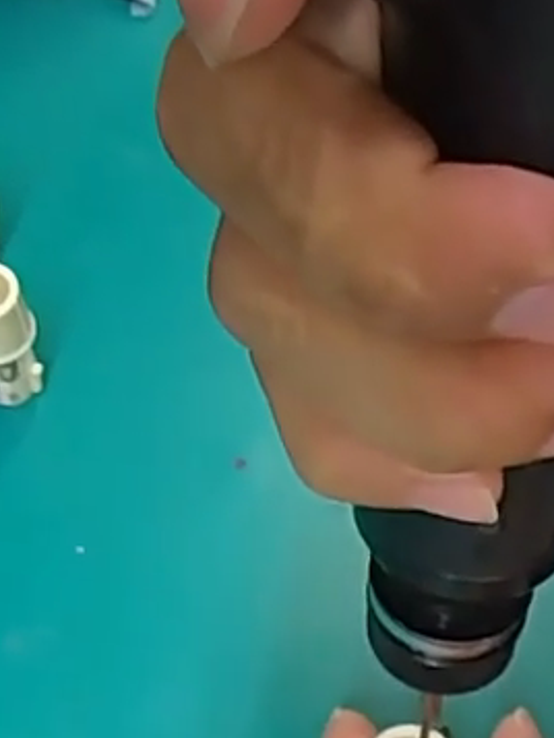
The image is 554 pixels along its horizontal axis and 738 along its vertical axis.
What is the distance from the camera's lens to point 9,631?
28.0cm

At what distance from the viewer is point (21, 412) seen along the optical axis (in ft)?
1.049

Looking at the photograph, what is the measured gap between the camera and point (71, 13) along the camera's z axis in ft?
1.428

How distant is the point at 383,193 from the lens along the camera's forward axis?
0.108m

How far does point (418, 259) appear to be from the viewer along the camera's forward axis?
0.108 metres

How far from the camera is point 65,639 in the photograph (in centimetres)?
27.9

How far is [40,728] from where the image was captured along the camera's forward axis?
0.875 feet
